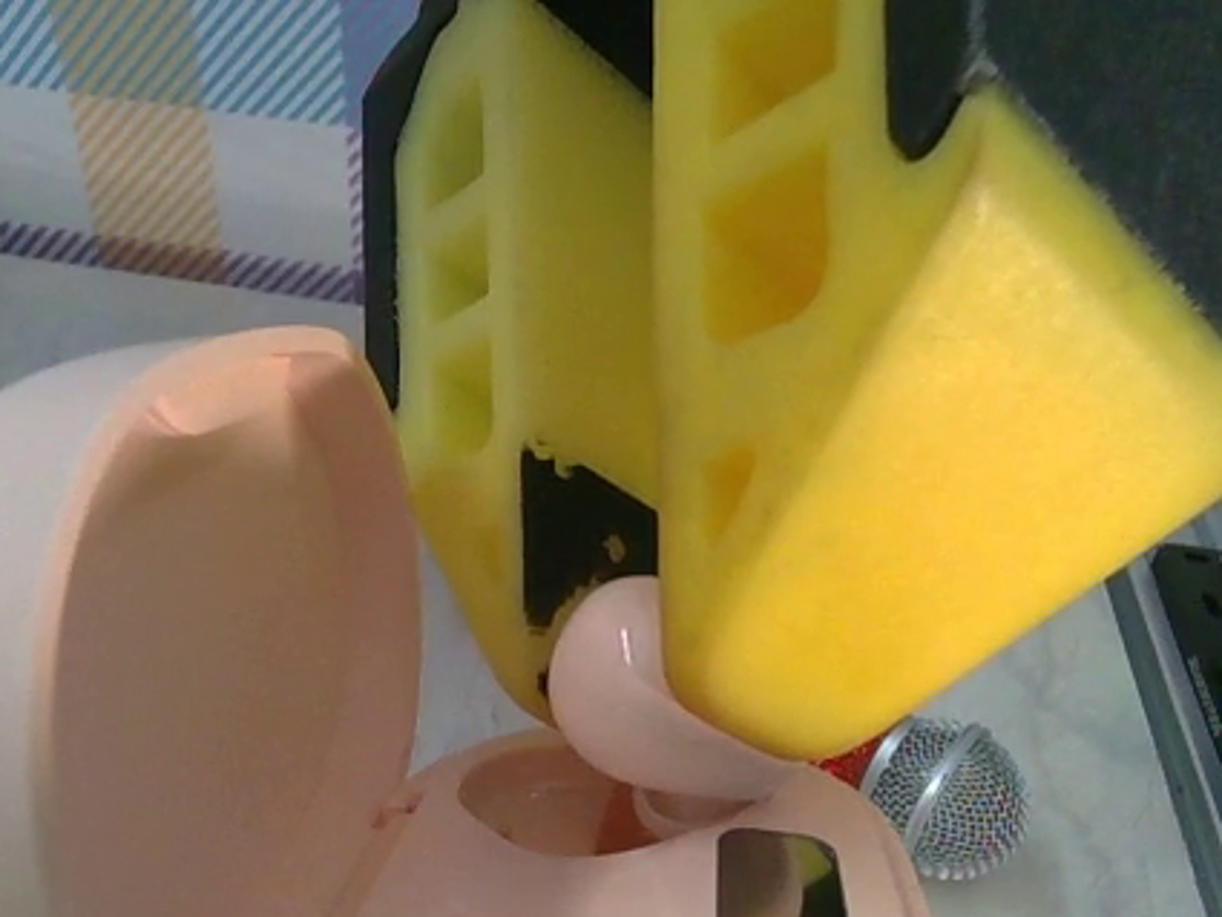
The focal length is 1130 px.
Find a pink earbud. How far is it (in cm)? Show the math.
Location: (619, 714)
Endpoints: (576, 613), (717, 801)
Span in pixels = √((717 − 576)² + (801 − 613)²) = 235 px
Real span ≈ 1.7 cm
Depth = focal length × real span ÷ span in pixels = 1130 × 1.7 ÷ 235 = 8.2 cm
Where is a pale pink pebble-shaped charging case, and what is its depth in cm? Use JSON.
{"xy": [159, 855], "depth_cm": 5.3}
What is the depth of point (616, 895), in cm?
7.3
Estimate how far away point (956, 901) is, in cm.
36.1
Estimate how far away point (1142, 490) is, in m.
0.07
